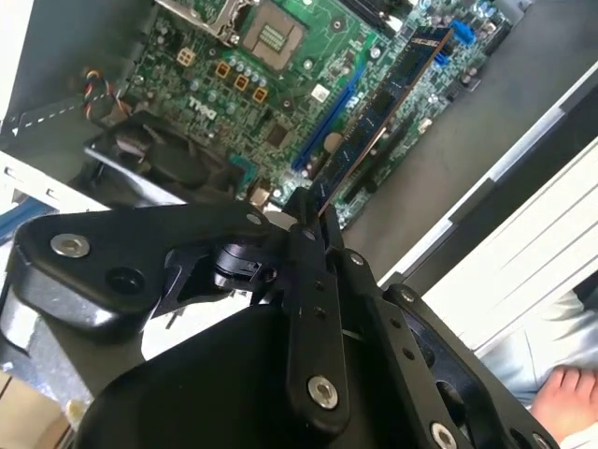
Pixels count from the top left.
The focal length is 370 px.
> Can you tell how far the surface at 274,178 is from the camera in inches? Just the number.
14.5
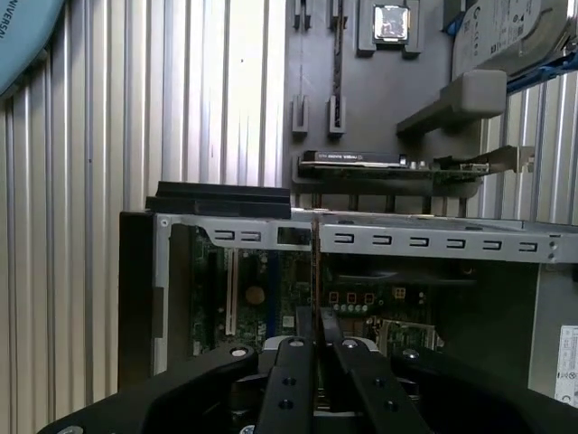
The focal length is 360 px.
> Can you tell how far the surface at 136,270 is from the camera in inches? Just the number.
8.1
